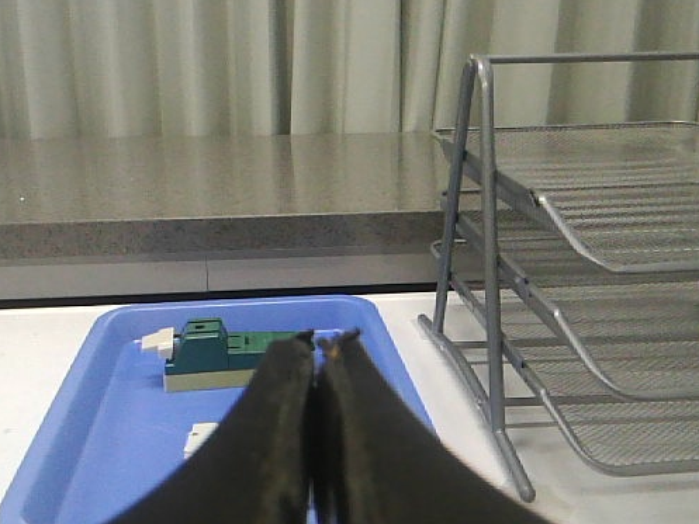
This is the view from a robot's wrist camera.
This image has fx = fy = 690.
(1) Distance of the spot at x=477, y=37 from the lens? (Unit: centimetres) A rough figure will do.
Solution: 125 centimetres
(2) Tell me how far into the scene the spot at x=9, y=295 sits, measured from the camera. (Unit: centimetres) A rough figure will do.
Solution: 73 centimetres
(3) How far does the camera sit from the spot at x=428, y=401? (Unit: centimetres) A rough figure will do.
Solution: 56 centimetres
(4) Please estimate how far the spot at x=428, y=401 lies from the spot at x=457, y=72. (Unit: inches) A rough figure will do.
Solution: 33 inches
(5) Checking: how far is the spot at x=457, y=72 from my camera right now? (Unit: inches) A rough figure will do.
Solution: 49 inches
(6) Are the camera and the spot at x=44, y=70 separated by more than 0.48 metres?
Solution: Yes
